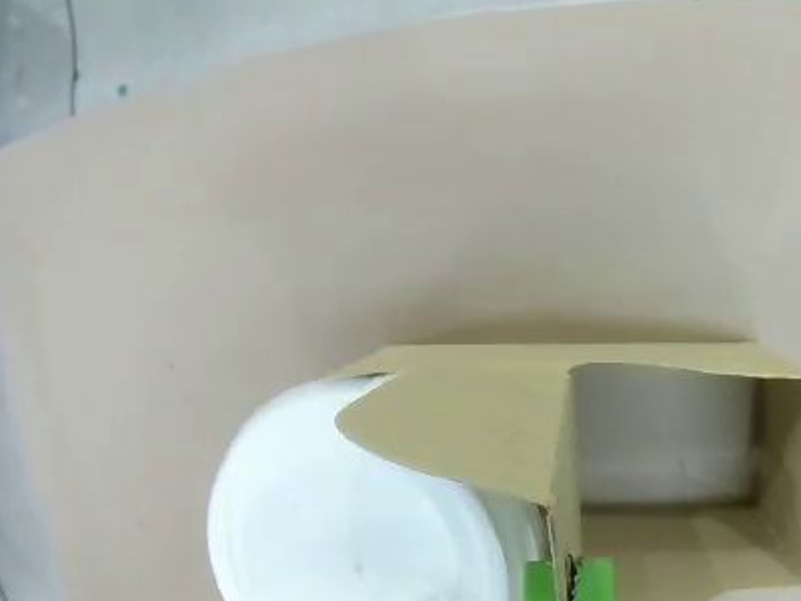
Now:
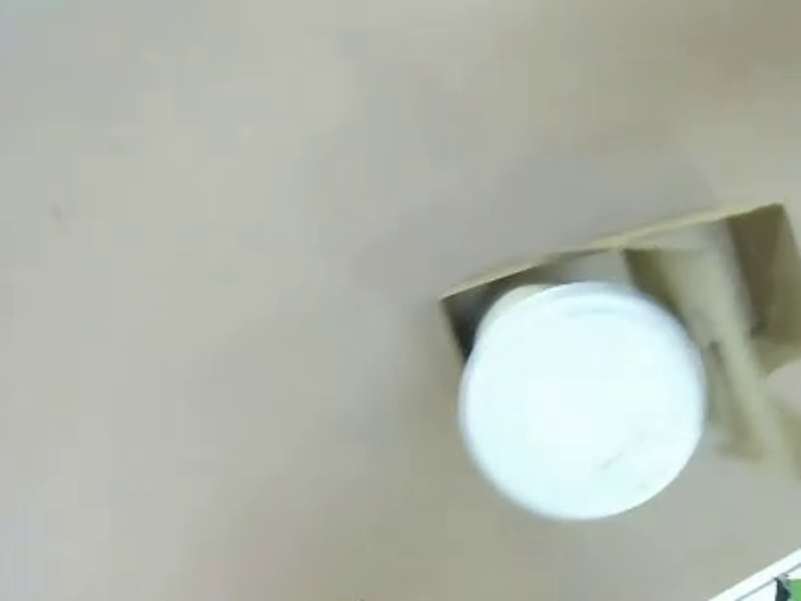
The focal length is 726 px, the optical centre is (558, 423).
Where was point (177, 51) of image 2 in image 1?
[775, 254]
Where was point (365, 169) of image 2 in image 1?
out of view
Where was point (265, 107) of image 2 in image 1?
out of view
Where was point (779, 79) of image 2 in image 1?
out of view
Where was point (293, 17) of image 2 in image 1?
out of view
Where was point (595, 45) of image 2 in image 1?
out of view
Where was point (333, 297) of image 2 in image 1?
out of view
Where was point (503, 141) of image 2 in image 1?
out of view
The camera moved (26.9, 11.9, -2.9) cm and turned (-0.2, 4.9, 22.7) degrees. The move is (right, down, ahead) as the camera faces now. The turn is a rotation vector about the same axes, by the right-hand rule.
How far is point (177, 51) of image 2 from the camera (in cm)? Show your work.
Same point in image 1: (775, 254)
Lens distortion: too large to triangulate
Depth ≈ 36.1 cm
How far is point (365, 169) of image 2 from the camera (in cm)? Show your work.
Same point in image 1: out of view, so can't triangulate
Depth ≈ 39.6 cm
